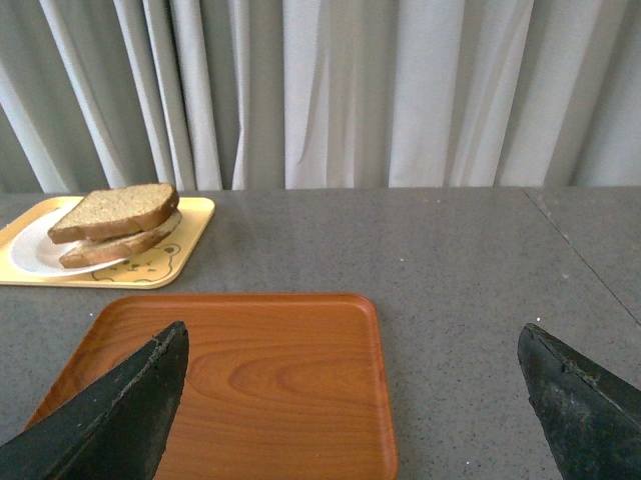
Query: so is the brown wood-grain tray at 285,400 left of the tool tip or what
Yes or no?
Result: Yes.
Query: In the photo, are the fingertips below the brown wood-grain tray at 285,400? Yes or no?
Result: No.
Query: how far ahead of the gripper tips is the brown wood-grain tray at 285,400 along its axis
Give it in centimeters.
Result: 16.1 cm.
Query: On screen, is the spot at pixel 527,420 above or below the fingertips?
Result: Below.
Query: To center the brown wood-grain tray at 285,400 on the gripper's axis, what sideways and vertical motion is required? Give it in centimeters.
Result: Left 4.0 cm, down 22.8 cm.
